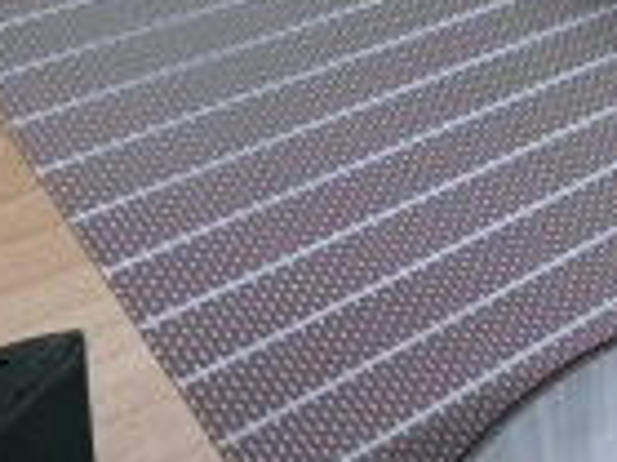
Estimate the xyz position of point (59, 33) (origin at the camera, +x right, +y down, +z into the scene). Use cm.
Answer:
(-5.0, -4.0, 20.4)

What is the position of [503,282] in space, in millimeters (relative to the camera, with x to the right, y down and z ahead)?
(37, 10, 182)

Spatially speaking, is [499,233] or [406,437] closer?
[406,437]

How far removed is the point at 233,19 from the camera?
0.214 meters

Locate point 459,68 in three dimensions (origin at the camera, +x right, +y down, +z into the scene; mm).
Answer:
(34, -35, 217)

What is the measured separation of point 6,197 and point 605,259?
0.114 m

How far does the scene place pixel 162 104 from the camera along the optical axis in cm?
19.6

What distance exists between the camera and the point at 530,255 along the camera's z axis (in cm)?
18.7

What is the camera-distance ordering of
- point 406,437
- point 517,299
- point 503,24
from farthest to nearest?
point 503,24 → point 517,299 → point 406,437

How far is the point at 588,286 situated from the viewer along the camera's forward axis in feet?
0.605

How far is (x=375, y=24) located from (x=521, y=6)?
0.125 feet

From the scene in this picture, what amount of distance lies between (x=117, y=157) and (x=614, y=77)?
114 millimetres

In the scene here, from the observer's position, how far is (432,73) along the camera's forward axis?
214 mm

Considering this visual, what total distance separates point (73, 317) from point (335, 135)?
6.6 centimetres

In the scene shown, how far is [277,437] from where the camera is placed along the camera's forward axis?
156 mm

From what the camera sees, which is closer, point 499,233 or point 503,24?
point 499,233

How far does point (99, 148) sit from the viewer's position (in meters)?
0.187

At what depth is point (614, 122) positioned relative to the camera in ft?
0.702

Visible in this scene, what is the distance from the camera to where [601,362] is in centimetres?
12.6

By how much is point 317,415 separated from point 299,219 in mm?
41

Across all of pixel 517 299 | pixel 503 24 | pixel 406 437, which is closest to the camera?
pixel 406 437

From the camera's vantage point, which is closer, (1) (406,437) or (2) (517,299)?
(1) (406,437)

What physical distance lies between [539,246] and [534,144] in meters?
0.027
